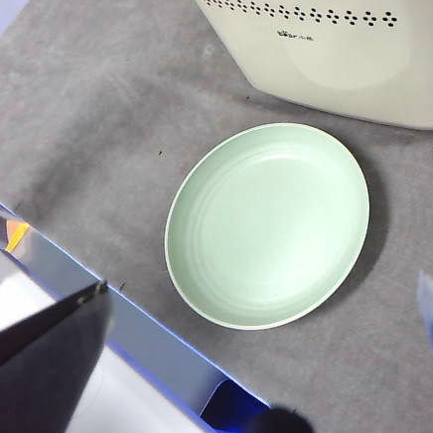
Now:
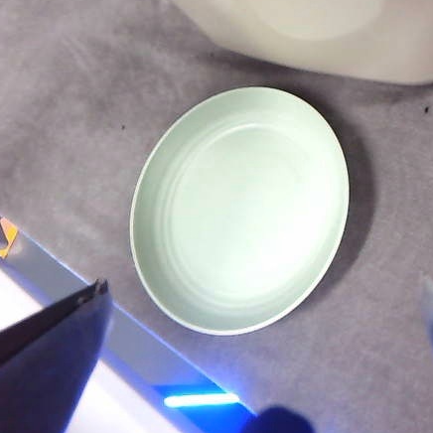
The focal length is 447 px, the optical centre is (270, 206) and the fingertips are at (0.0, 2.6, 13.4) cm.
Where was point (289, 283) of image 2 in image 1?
[310, 289]
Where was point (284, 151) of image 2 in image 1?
[310, 178]
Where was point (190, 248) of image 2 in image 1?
[218, 258]
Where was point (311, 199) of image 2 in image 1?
[332, 219]
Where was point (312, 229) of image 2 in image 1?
[333, 244]
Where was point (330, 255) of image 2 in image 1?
[348, 266]
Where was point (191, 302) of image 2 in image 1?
[217, 302]
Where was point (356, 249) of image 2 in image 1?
[371, 263]
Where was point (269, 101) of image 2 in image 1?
[300, 136]
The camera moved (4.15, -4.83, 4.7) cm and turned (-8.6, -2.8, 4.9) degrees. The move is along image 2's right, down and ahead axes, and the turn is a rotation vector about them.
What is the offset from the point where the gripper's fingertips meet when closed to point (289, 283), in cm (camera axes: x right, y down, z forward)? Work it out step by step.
Match in image 1: (310, 289)
Lens distortion: small
Without the rotation = (310, 289) rotated by (8.6, 2.8, -4.9) degrees = (335, 217)
Parallax in y = 217 - 283 = -66 px
Pixels from centre = 217 - 206 = 11 px
Depth = (focal length · move down - pixels from centre · move ahead) / parallax = (447 · (-4.83) - 11 · 4.7) / (-66) = (-2159.01 - 51.7) / (-66) = -2210.71 / (-66) = 33.5 cm
Right of the camera = (x - centre x) · depth / focal length = (289 - 270) · 33.5 / 447 = 1.4 cm
Down from the camera = (y - centre y) · depth / focal length = (283 - 206) · 33.5 / 447 = 5.8 cm
Offset = (right, down, depth) - fingertips = (1.4, 5.8, 33.5) - (0.0, 2.6, 13.4) = (1.4, 3.2, 20.1) cm
Between the fingers? no
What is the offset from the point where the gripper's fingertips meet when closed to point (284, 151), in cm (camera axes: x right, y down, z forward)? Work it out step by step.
Match in image 1: (310, 178)
Lens distortion: small
Without the rotation = (310, 178) rotated by (8.6, 2.8, -4.9) degrees = (328, 105)
Parallax in y = 105 - 151 = -46 px
Pixels from centre = 105 - 206 = -101 px
Depth = (focal length · move down - pixels from centre · move ahead) / parallax = (447 · (-4.83) - (-101) · 4.7) / (-46) = (-2159.01 - (-474.7)) / (-46) = -1684.31 / (-46) = 36.6 cm
Right of the camera = (x - centre x) · depth / focal length = (284 - 270) · 36.6 / 447 = 1.1 cm
Down from the camera = (y - centre y) · depth / focal length = (151 - 206) · 36.6 / 447 = -4.5 cm
Offset = (right, down, depth) - fingertips = (1.1, -4.5, 36.6) - (0.0, 2.6, 13.4) = (1.1, -7.1, 23.2) cm
Between the fingers? no
